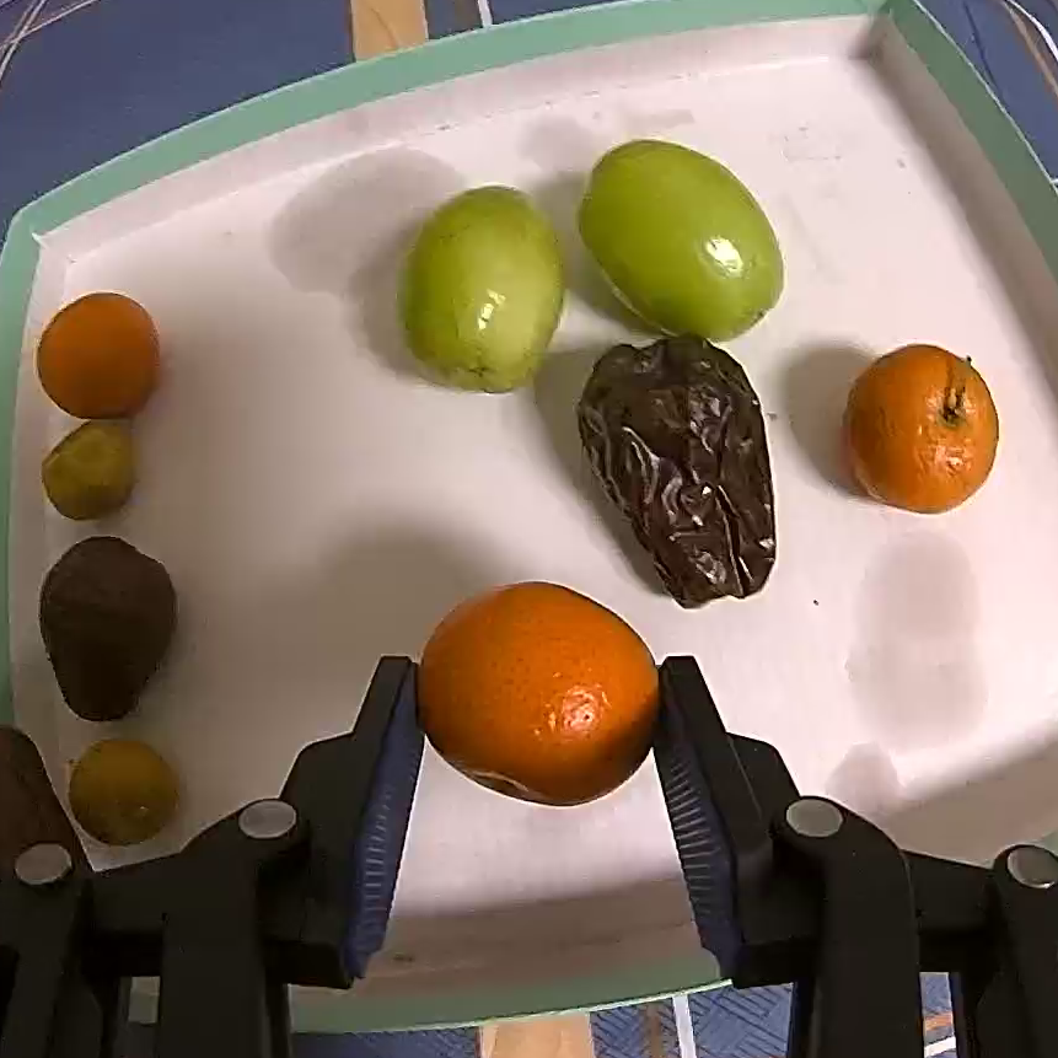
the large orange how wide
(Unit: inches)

1.4

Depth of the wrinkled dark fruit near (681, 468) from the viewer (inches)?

5.3

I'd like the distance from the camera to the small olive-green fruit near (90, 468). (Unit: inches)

6.5

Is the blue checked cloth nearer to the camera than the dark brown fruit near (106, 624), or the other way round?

dark brown fruit

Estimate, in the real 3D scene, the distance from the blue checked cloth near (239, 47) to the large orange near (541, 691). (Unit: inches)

9.9

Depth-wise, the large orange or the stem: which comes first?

large orange

